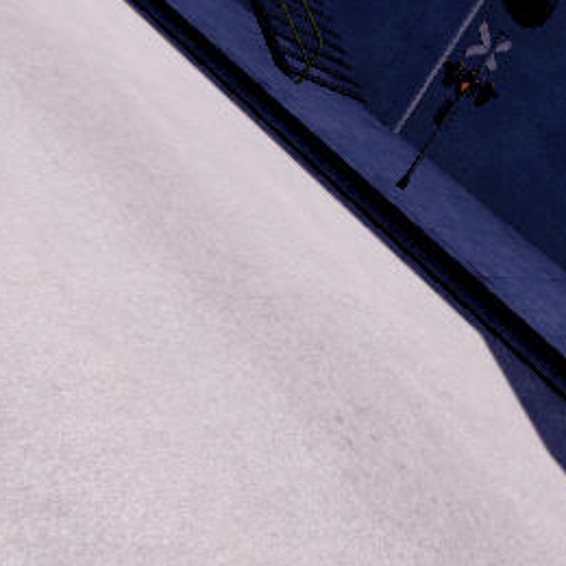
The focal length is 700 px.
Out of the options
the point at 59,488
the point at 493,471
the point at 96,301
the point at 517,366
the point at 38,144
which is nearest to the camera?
the point at 59,488

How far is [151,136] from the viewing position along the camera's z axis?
7.78m

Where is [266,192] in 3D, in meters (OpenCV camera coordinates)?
(-0.12, -1.07, 8.19)

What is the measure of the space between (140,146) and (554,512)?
520 cm

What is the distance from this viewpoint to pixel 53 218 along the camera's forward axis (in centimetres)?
542

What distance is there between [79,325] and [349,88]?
12.3 meters

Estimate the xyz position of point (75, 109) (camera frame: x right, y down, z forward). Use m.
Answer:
(-1.95, -1.73, 7.30)

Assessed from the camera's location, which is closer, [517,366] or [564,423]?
[564,423]

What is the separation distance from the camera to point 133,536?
3.48 meters

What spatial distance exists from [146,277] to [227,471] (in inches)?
71.1

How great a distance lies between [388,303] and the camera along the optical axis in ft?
24.0

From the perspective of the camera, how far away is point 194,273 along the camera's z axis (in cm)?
579

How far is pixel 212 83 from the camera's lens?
1095 cm

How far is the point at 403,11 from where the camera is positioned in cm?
1467

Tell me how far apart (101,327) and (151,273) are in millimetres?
909

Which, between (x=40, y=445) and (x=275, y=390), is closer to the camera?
(x=40, y=445)

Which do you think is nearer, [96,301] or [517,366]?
[96,301]

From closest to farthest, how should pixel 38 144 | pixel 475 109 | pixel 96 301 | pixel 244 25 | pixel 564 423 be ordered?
pixel 96 301 → pixel 38 144 → pixel 564 423 → pixel 475 109 → pixel 244 25

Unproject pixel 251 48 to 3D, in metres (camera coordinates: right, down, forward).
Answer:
(-0.52, -4.57, 13.62)

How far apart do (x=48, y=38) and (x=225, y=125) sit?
2.24 metres

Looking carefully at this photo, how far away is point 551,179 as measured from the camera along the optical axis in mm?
12464

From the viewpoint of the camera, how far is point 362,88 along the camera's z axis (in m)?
15.4

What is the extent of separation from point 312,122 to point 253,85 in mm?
1140
